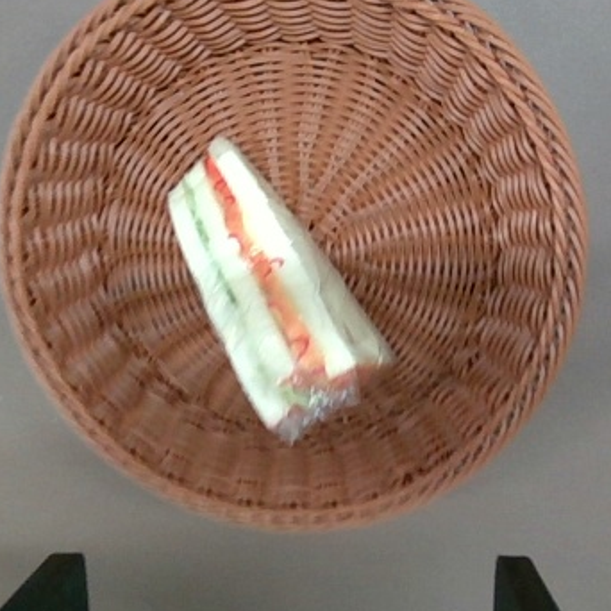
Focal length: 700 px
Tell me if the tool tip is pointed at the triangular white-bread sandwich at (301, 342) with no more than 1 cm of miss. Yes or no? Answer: no
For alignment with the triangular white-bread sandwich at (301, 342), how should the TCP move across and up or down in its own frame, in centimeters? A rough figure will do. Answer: left: 1 cm; up: 3 cm
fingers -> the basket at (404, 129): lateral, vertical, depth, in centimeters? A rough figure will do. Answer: right: 4 cm; up: 13 cm; forward: 22 cm
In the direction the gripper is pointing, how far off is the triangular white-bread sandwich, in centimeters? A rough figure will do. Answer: 13 cm
